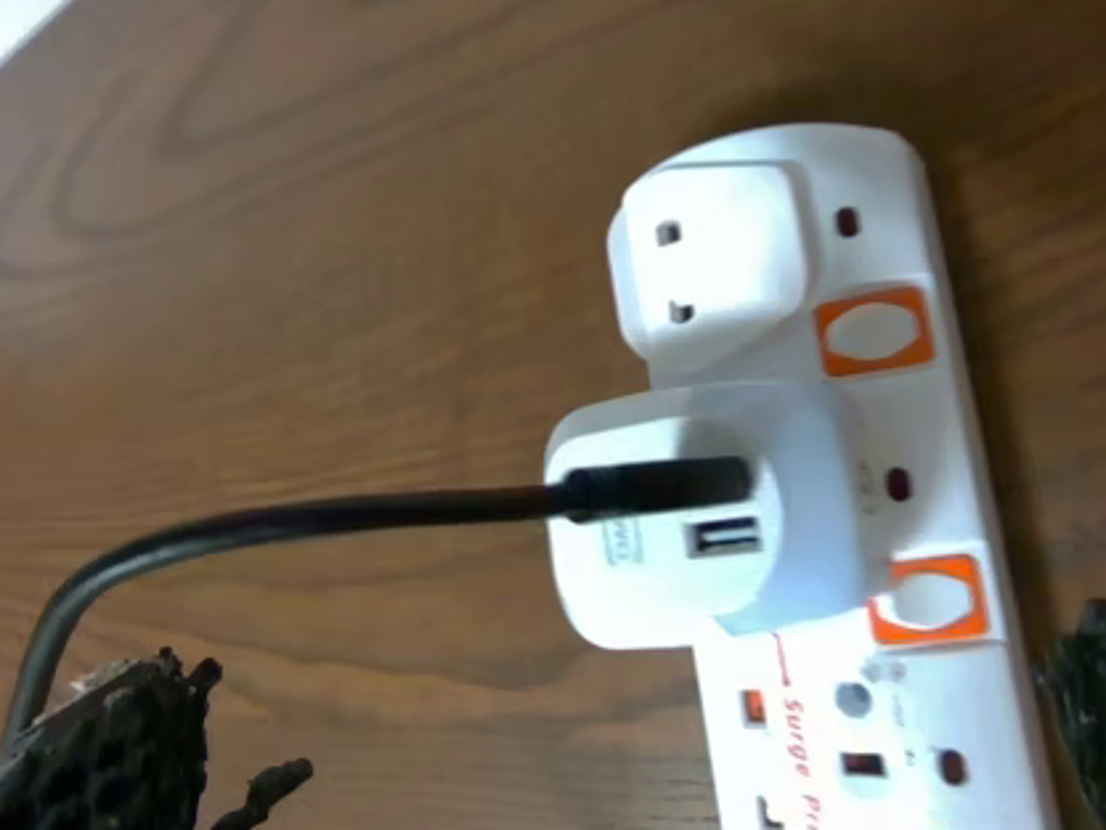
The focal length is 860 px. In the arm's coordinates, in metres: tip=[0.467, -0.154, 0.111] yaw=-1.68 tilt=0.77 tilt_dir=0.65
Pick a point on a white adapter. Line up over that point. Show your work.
White adapter: pixel (828, 584)
Where the gripper would land: (820, 621)
Offset right in the image ~ 0.002 m
Offset up in the image ~ 0.007 m
Image right, in the arm's axes = (cos(yaw), sin(yaw)) = (cos(-1.68), sin(-1.68)) = (-0.109, -0.994)
Image up, in the arm's axes = (-sin(yaw), cos(yaw)) = (0.994, -0.109)
Move = offset right * image right + offset up * image up = 0.002 * (-0.109, -0.994) + 0.007 * (0.994, -0.109) = (0.007, -0.003) m
Goal = tip + move = (0.467, -0.154) + (0.007, -0.003) = (0.474, -0.157) m
Distance to move = sqrt(0.007**2 + (-0.003)**2) = 0.008 m
Already lined up (within 0.02 m)? 0.008 < 0.02, so yes
